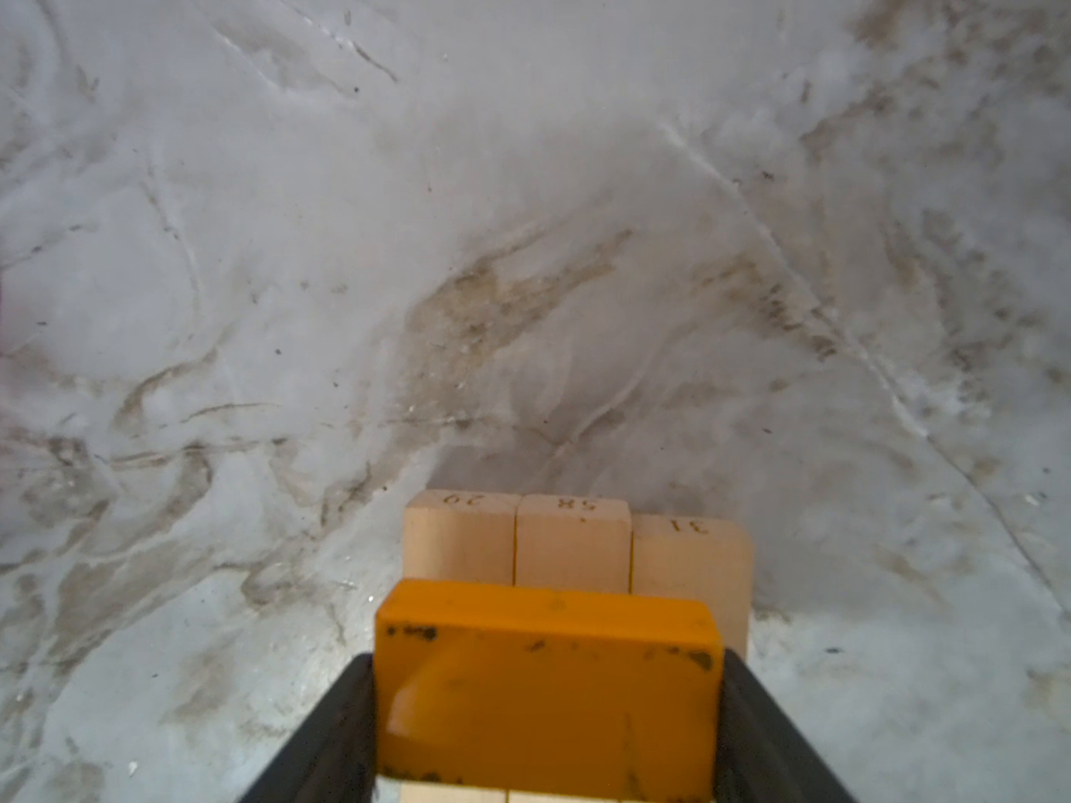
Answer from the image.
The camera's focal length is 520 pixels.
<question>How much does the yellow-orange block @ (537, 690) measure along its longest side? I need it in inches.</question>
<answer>2.1</answer>
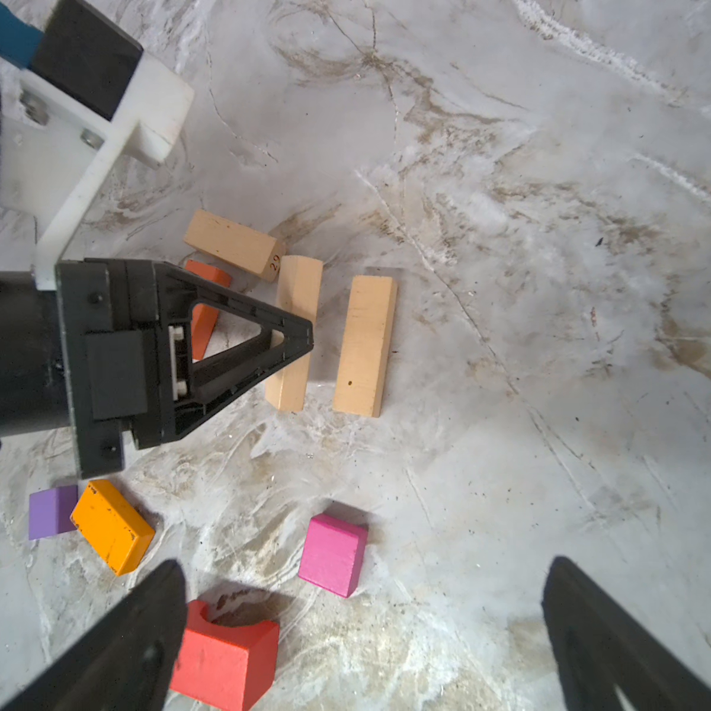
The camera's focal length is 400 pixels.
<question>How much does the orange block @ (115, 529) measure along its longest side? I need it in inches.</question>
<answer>2.4</answer>
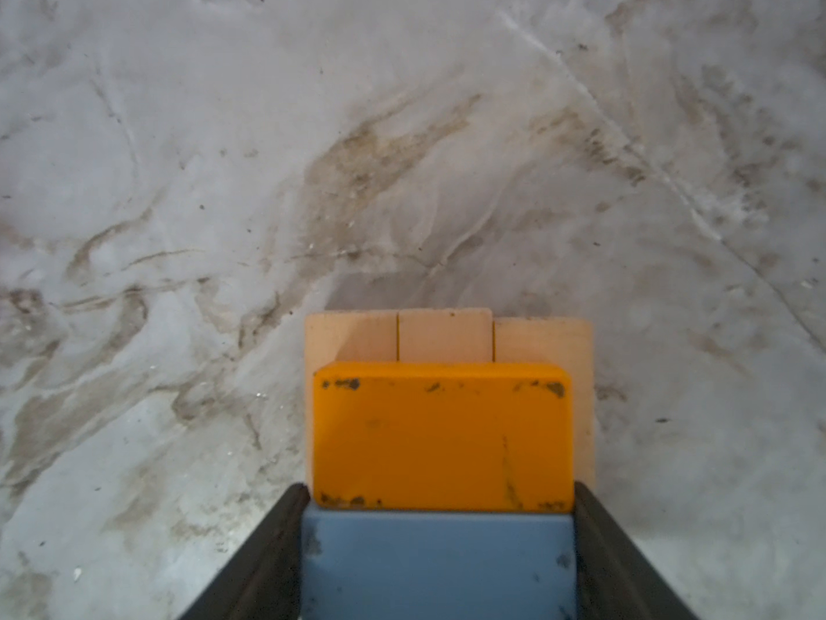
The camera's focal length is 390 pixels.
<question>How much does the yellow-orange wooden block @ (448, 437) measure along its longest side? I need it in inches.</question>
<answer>2.2</answer>
